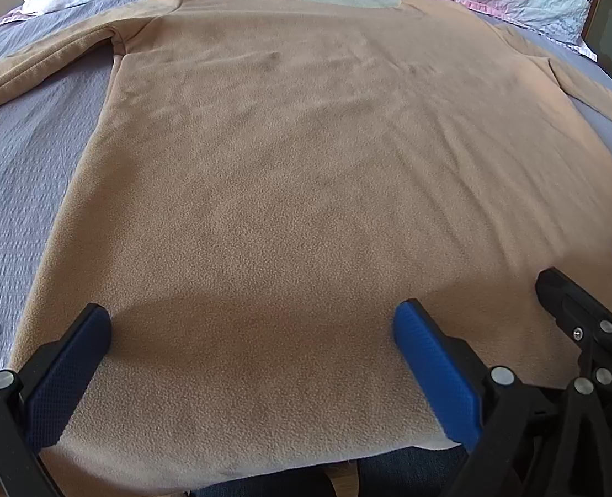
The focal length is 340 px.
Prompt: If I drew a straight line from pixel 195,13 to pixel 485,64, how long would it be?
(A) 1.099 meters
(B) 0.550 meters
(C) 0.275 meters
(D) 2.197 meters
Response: (C)

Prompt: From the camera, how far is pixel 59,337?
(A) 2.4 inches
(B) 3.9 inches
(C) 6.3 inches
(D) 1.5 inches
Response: (B)

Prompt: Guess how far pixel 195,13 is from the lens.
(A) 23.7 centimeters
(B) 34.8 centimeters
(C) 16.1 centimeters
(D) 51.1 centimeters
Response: (A)

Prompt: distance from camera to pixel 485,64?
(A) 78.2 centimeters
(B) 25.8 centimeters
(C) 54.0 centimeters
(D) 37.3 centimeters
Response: (B)

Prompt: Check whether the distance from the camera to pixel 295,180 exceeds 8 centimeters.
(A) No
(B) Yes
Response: (B)

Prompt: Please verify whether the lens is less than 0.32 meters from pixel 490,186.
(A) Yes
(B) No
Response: (A)

